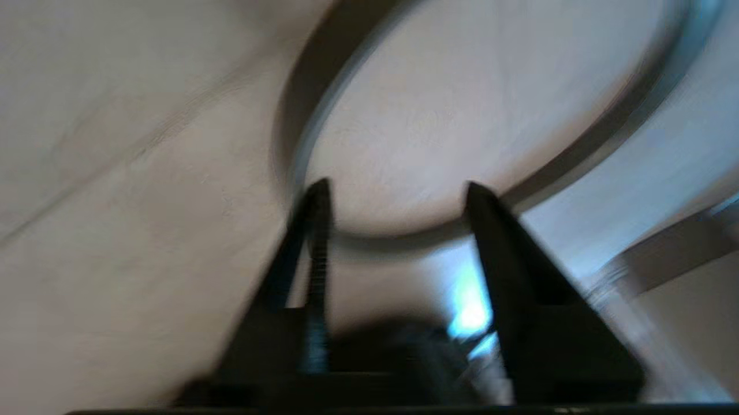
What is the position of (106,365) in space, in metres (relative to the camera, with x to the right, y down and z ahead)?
(-0.223, 0.135, 0.316)

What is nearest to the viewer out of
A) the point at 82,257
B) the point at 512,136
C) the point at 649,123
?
the point at 82,257

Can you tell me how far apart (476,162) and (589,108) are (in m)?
0.084

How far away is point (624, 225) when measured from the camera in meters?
0.651

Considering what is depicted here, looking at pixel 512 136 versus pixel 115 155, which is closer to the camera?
pixel 115 155

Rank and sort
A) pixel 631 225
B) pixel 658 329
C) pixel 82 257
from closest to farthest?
pixel 82 257
pixel 631 225
pixel 658 329

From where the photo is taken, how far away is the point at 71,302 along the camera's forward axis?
0.718 ft

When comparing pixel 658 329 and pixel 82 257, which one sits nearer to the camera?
pixel 82 257

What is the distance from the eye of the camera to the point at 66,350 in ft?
0.870

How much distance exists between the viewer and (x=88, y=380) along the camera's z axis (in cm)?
33.0

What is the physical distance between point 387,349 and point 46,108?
18.34 inches

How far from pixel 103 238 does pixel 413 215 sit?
19.5 cm

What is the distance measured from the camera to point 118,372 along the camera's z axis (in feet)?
1.115

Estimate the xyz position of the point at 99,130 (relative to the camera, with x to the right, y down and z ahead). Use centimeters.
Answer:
(-9.8, -2.8, 13.5)

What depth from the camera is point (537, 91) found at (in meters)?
0.213

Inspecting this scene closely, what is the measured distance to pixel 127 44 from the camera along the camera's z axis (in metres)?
0.114

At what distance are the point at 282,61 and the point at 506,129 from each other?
0.499ft

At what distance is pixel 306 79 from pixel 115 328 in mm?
241

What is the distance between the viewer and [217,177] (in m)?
0.176

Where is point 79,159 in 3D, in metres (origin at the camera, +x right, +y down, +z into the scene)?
(-0.110, -0.018, 0.141)

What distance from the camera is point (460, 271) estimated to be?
1.565 feet

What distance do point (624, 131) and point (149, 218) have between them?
1.019 ft

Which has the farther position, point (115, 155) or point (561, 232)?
point (561, 232)
